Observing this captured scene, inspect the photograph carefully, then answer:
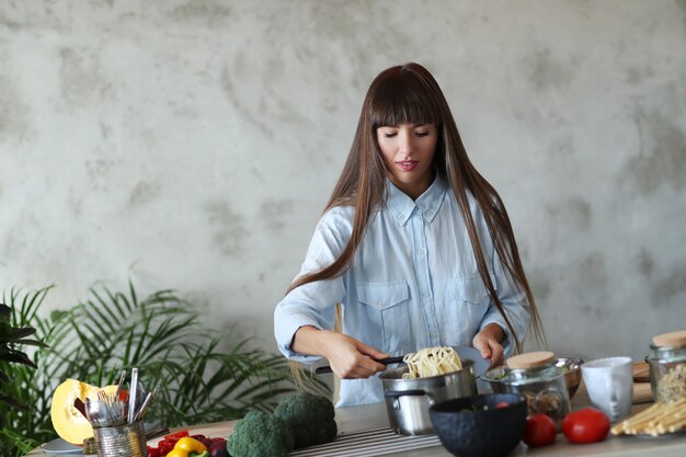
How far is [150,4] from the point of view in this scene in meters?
4.90

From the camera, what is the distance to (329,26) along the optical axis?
16.2ft

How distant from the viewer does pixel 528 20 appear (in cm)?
500

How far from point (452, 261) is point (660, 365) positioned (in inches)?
39.9

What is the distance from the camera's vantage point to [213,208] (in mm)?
4945

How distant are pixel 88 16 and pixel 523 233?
2559mm

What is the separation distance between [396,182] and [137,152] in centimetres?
226

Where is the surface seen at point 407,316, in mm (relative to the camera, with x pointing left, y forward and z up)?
(-204, 2994, -279)

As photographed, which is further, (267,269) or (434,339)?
(267,269)

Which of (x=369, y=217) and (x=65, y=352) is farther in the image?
(x=65, y=352)

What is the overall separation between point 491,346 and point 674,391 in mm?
779

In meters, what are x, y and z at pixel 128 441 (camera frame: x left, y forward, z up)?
(0.53, 2.34, -0.53)

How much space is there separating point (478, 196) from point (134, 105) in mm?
2469

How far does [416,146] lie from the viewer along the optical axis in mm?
2857

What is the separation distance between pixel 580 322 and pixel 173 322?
85.6 inches

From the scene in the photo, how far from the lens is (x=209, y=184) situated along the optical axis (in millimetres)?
4941

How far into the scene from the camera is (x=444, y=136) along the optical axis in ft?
9.62

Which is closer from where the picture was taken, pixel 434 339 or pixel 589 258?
pixel 434 339

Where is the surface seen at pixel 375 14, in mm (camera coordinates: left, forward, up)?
(-171, 4957, 1127)

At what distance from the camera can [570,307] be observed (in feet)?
16.7

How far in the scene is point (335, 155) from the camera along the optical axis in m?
4.96
